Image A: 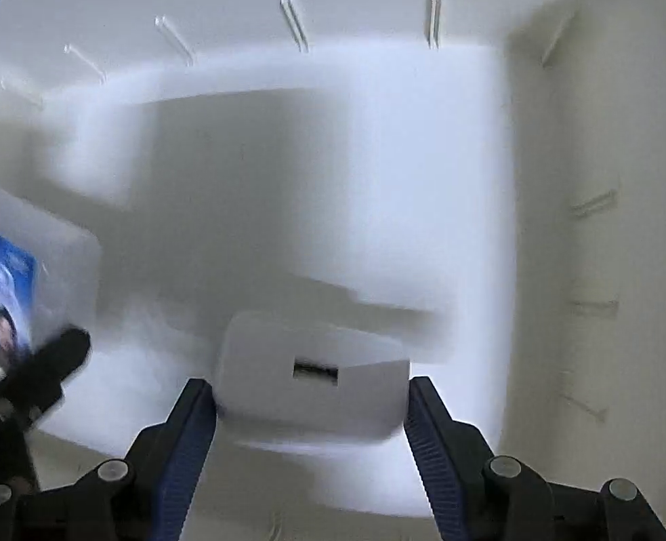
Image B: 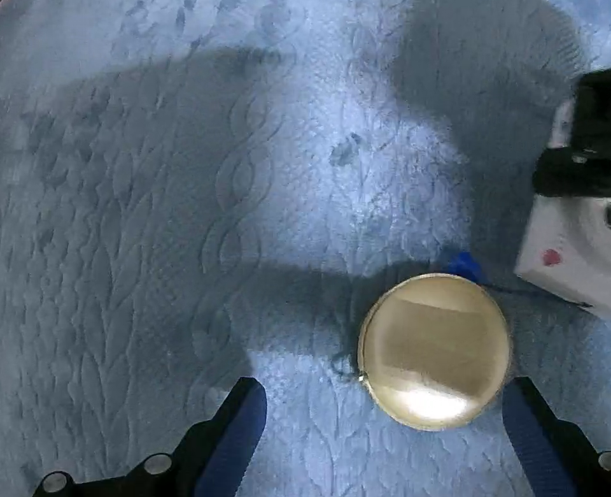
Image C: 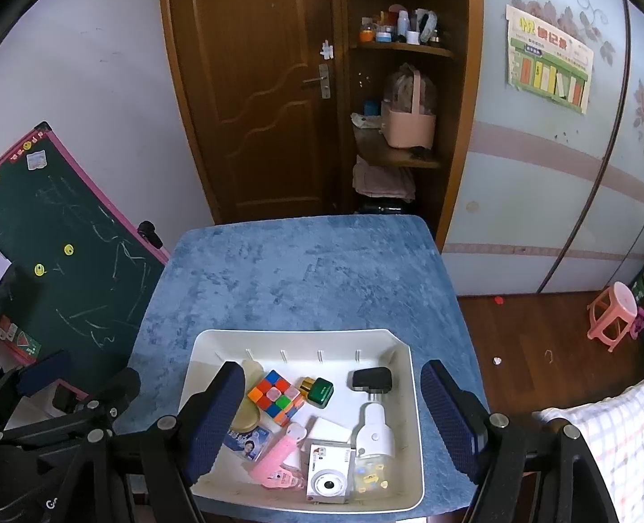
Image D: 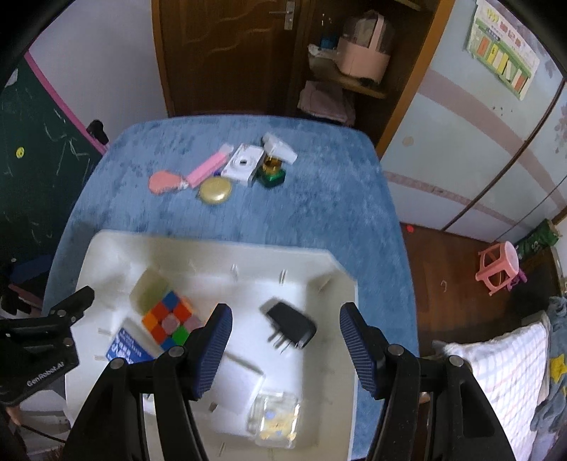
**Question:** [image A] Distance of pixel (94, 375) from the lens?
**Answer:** 7.0 in

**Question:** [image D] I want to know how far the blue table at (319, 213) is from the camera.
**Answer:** 13.0 in

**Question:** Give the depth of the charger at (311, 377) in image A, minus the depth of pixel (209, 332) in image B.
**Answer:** -1.0 in

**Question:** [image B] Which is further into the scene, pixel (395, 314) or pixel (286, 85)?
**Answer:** pixel (286, 85)

